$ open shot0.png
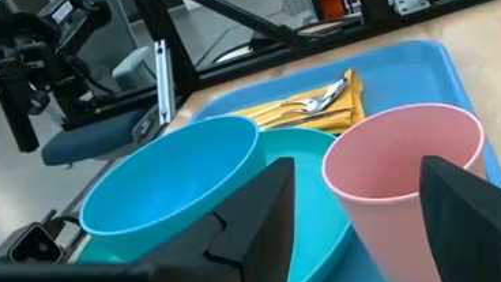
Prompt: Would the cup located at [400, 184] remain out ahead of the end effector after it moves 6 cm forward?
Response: Yep

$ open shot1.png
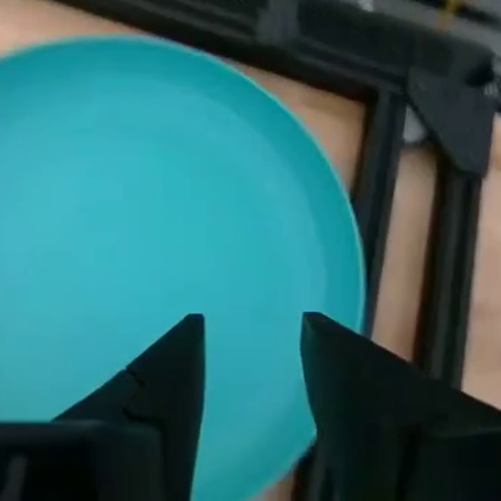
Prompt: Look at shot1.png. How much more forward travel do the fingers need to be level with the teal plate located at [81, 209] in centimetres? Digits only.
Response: 14.2

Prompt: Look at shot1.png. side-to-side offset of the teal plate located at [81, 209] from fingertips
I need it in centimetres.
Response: left 8.0

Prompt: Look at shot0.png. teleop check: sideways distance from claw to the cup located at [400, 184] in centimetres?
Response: right 3.9

